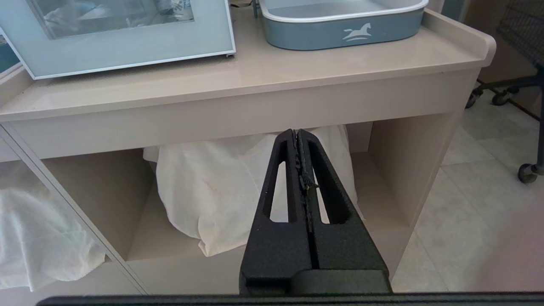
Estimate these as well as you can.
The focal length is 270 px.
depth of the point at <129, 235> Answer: 80.0 centimeters from the camera.
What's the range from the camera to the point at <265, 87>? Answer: Around 45.3 centimeters.
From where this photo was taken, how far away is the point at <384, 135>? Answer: Roughly 87.3 centimeters.
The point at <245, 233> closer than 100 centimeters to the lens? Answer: yes
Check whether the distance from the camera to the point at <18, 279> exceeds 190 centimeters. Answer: no
